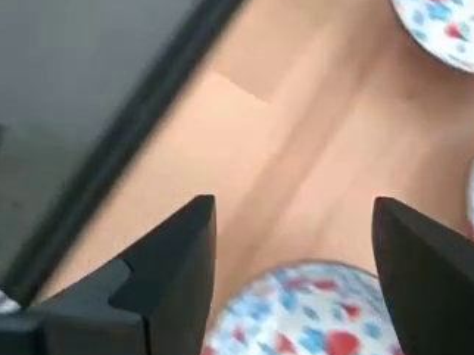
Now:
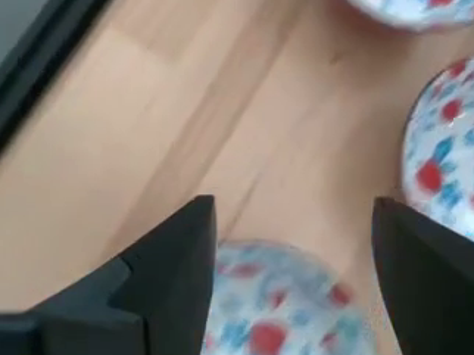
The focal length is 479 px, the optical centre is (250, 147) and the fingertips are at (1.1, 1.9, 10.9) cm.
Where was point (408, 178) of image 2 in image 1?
out of view
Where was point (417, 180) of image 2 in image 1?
out of view
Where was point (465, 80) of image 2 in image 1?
out of view
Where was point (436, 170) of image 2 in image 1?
out of view
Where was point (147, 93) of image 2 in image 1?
[242, 128]
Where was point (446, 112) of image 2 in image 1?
out of view
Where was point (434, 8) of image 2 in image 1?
out of view
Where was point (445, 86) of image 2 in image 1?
out of view
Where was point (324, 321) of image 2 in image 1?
[390, 334]
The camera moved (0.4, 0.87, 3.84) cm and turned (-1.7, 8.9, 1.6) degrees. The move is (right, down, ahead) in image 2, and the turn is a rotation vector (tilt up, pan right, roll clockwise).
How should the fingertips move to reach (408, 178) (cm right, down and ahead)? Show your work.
Same point in image 1: out of view, so can't triangulate
Estimated depth ≈ 24.5 cm
Right of the camera = (x - centre x) × depth / focal length = (408 - 250) × 24.5 / 479 = 8.1 cm
Down from the camera = (y - centre y) × depth / focal length = (178 - 147) × 24.5 / 479 = 1.6 cm
From the fingertips = (right, down, depth) - fingertips = (8.1, 1.6, 24.5) - (1.1, 1.9, 10.9) = (7.0, -0.3, 13.6) cm
Between the fingers? no
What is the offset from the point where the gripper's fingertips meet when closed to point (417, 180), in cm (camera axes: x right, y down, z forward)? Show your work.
Same point in image 1: out of view, so can't triangulate
Estimated depth ≈ 25.6 cm
Right of the camera = (x - centre x) × depth / focal length = (417 - 250) × 25.6 / 479 = 8.9 cm
Down from the camera = (y - centre y) × depth / focal length = (180 - 147) × 25.6 / 479 = 1.8 cm
From the fingertips = (right, down, depth) - fingertips = (8.9, 1.8, 25.6) - (1.1, 1.9, 10.9) = (7.8, -0.1, 14.7) cm
Between the fingers? no
